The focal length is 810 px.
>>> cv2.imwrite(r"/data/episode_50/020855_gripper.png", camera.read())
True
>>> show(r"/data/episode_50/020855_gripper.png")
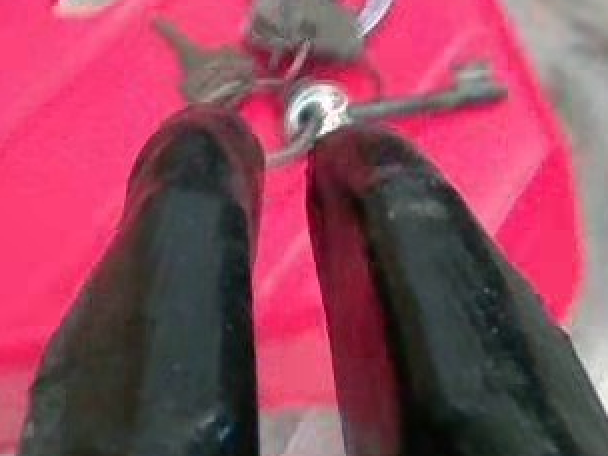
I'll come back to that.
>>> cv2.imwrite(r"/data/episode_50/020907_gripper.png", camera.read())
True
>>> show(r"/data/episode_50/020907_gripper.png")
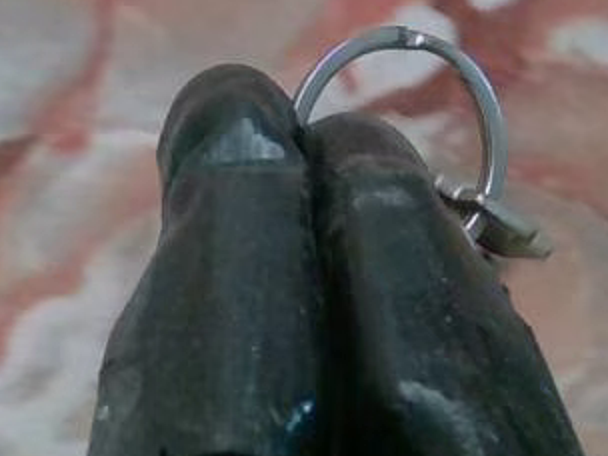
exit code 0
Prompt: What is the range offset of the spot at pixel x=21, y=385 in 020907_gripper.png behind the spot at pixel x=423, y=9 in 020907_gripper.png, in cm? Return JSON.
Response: {"result_cm": 3.9}

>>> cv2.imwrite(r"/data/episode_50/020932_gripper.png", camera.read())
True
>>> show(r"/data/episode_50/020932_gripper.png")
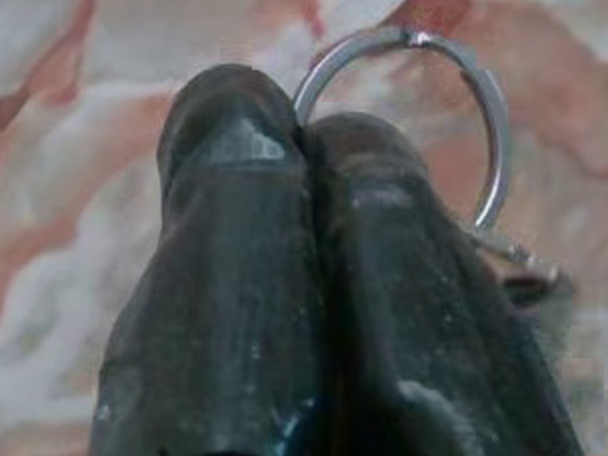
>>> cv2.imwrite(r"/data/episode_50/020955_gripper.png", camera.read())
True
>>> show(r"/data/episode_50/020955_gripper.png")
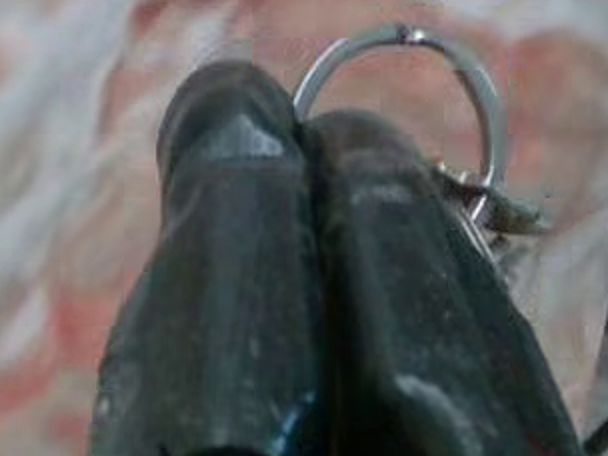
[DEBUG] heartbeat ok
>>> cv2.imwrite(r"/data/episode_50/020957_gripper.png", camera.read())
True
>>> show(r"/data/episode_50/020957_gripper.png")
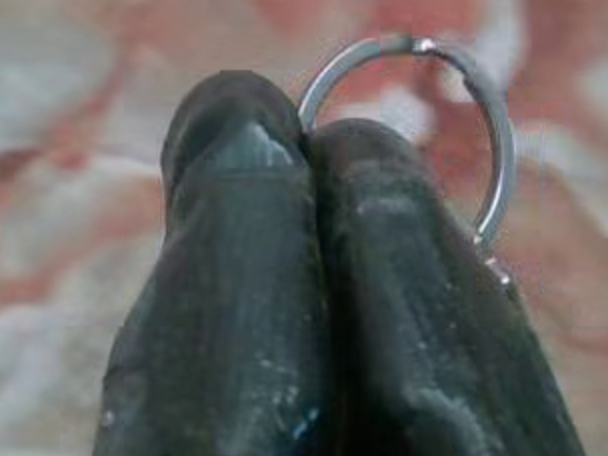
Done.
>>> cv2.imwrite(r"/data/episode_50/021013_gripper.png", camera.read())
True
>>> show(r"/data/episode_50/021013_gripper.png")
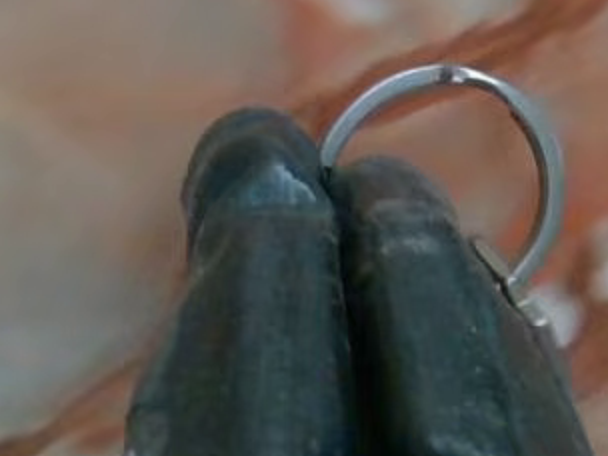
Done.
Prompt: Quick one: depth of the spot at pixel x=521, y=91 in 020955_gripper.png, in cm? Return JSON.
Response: {"result_cm": 29.4}

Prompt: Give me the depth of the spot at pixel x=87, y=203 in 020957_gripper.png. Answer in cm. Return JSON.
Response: {"result_cm": 22.7}

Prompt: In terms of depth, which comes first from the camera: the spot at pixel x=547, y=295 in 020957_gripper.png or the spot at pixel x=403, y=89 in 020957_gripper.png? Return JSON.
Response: {"result": "spot at pixel x=403, y=89 in 020957_gripper.png"}

